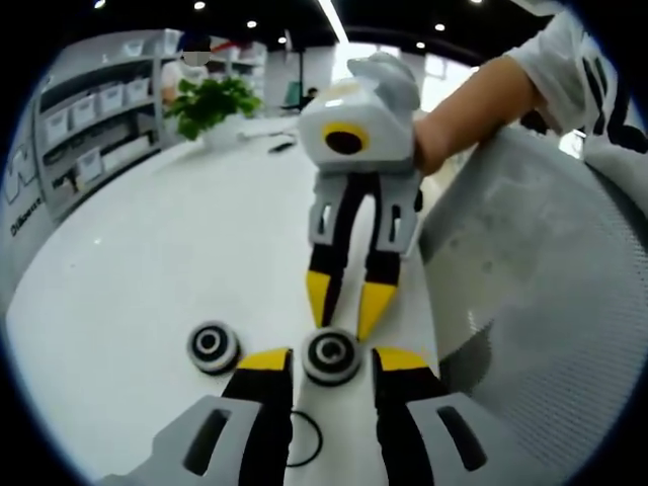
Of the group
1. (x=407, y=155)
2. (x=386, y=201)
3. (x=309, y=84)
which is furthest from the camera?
(x=309, y=84)

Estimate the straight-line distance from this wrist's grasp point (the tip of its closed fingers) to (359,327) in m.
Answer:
0.033

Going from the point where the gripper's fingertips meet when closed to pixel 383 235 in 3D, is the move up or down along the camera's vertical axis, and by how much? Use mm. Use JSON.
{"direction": "up", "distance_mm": 67}

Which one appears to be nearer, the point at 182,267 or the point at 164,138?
the point at 182,267

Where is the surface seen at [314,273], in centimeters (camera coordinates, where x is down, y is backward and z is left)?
(2.0, -16.3, 1.1)

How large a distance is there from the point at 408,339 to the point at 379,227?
0.312 ft

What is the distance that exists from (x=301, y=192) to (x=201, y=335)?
10.86 inches

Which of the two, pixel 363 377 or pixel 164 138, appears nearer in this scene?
pixel 363 377

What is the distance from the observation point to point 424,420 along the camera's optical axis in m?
0.044

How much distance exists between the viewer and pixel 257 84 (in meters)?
3.111

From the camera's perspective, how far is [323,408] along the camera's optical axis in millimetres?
114

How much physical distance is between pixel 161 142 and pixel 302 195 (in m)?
2.418

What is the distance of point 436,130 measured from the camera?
0.177m

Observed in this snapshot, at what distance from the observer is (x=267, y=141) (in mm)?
716

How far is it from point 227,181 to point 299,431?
44.2cm

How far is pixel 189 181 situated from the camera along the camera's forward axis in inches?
16.53

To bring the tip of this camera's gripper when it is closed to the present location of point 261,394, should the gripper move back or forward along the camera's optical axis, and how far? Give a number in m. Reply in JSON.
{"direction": "back", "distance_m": 0.056}

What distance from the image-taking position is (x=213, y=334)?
13.1 cm

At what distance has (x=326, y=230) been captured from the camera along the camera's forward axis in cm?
16.6

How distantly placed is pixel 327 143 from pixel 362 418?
7.10 inches

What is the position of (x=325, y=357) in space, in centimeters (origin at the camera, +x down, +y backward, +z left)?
(7.2, -12.7, 0.2)

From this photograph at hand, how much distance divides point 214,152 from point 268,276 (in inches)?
26.75

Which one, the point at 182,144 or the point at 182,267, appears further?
the point at 182,144

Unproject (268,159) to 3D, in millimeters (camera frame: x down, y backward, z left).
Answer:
(-231, -513, 156)

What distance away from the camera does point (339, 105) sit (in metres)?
0.100

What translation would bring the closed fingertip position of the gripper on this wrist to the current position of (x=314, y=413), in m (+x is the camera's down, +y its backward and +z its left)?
(0.051, 0.005, 0.013)

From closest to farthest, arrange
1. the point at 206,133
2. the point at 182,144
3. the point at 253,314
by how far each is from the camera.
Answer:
the point at 253,314, the point at 206,133, the point at 182,144
